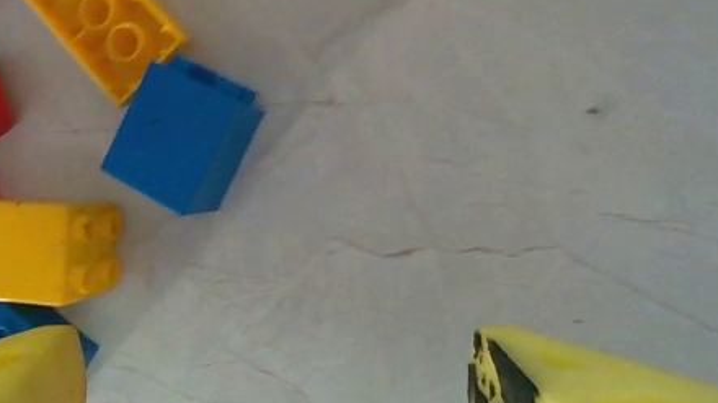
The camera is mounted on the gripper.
Suppose the camera faces due south. Is the yellow brick seen at x=31, y=253 on the west or east side of the blue brick seen at x=191, y=119?
Answer: East
Suppose the yellow lego seen at x=93, y=5 gets bumped rightward in the photo. Does that move it toward the centre?
Answer: Yes
Once the image is turned upside down by a half-turn rotation, is the blue brick seen at x=191, y=119 on the right or left of the yellow brick seen at x=31, y=253?
Answer: Left
